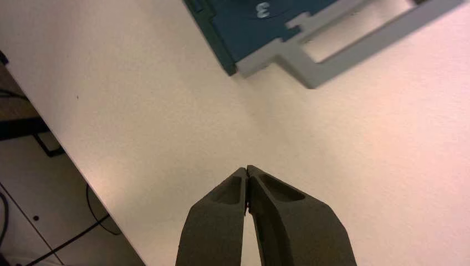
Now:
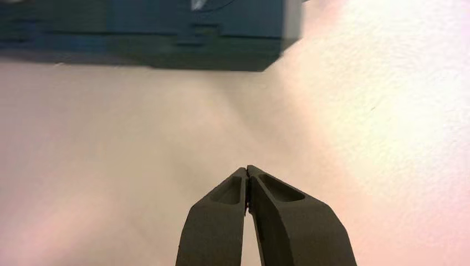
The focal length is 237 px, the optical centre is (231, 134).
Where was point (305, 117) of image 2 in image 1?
[413, 35]
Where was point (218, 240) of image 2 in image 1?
on the gripper
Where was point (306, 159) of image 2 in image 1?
[407, 78]
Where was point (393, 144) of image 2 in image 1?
out of view
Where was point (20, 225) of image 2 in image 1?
[136, 118]
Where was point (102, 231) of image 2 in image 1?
[206, 131]
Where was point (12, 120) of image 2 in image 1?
[143, 19]
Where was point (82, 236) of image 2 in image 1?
[187, 134]
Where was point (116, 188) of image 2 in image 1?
[224, 90]
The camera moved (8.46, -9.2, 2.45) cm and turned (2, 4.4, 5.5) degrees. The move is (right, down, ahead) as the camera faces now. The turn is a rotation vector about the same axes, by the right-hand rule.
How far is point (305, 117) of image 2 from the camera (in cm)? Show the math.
Same point in image 1: (413, 35)
Lens distortion: small
Without the rotation = (413, 35) rotated by (-2, -4.4, -5.5) degrees = (374, 34)
Disparity in y = 34 − 117 = -83 px
Pixels from centre = 34 − 134 = -100 px
Depth = (focal length × move down − pixels from centre × move ahead) ÷ disparity = (237 × (-9.2) − (-100) × 2.45) ÷ (-83) = (-2180.4 − (-245)) ÷ (-83) = -1935.4 ÷ (-83) = 23.3 cm
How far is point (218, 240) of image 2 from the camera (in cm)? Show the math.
Same point in image 1: it moves with the camera, so can't triangulate
Depth ≈ 7.0 cm
